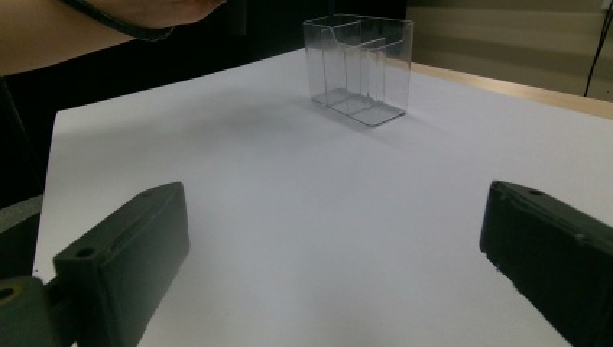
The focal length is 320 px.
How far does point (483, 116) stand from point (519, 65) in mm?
1178

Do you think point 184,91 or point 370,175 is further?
point 184,91

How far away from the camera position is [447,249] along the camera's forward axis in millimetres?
199

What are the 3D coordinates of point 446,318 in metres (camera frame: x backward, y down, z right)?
(-0.162, 0.076, 0.072)

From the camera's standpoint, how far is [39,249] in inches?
9.62

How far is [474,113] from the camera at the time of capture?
0.348 metres

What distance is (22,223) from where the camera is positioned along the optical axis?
0.383m

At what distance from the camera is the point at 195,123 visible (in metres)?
0.409

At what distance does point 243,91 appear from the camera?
0.490 meters

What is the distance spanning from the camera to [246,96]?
473 millimetres

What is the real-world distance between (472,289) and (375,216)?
79mm

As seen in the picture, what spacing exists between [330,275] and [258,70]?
477 millimetres

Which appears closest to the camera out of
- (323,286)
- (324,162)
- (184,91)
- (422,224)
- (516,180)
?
(323,286)

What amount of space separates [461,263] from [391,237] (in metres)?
0.045

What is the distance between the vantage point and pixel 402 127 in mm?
339

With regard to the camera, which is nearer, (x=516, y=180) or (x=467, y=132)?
(x=516, y=180)

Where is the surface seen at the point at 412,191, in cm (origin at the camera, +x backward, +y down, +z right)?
(-24.9, 1.5, 8.5)

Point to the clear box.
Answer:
(362, 68)
